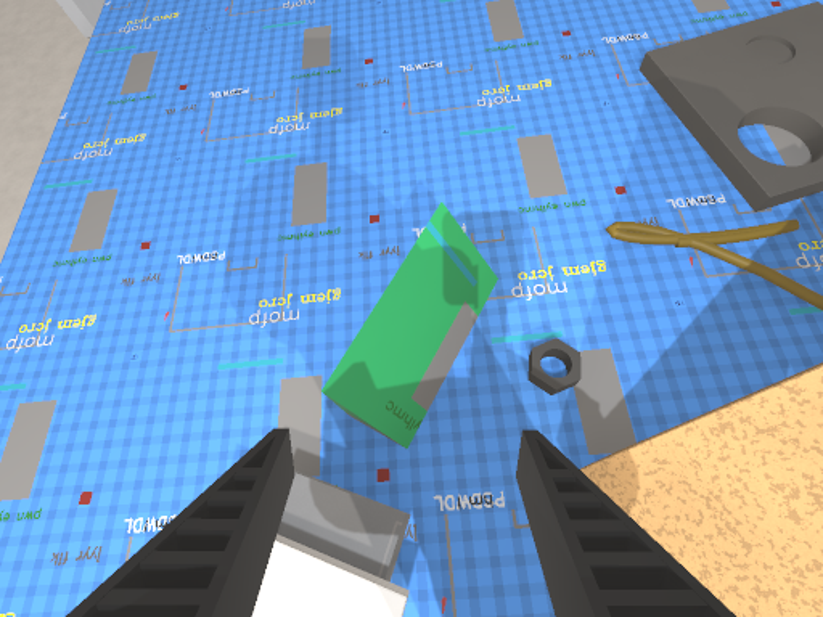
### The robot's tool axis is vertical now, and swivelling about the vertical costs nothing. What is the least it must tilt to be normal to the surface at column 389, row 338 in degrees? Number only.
56

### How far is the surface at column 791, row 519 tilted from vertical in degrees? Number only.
36

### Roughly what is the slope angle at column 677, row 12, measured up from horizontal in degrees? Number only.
0

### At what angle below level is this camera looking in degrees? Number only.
64

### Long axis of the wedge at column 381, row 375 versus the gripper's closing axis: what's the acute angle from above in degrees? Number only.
61

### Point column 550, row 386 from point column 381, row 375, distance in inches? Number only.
4

